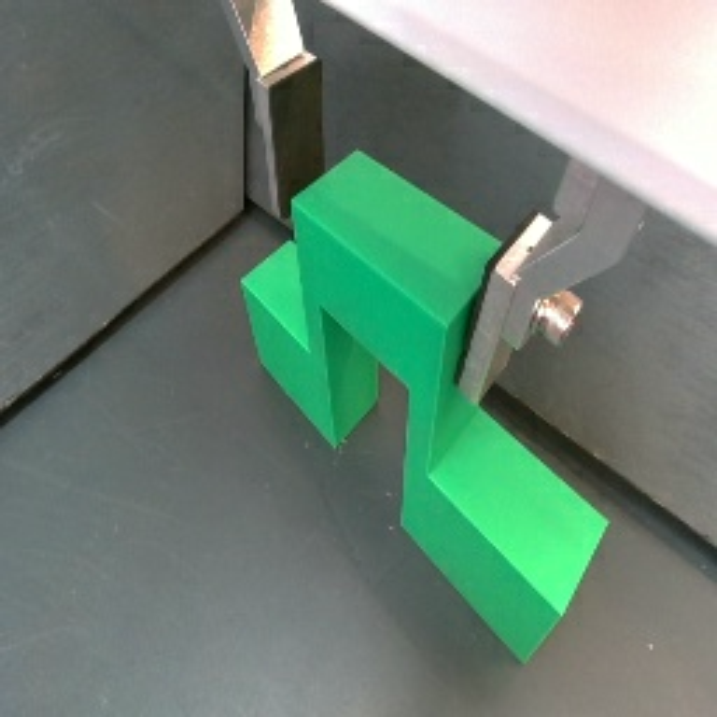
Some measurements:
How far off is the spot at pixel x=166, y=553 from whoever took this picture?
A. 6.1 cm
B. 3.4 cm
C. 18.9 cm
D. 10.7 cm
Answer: C
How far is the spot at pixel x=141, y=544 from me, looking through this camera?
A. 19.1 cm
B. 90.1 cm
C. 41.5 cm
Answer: A
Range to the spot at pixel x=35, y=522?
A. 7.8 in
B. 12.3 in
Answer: A
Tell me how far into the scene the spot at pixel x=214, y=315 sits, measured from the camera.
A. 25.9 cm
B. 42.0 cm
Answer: A
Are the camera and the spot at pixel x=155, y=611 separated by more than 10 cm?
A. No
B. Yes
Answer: B
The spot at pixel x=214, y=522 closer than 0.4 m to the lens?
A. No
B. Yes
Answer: B
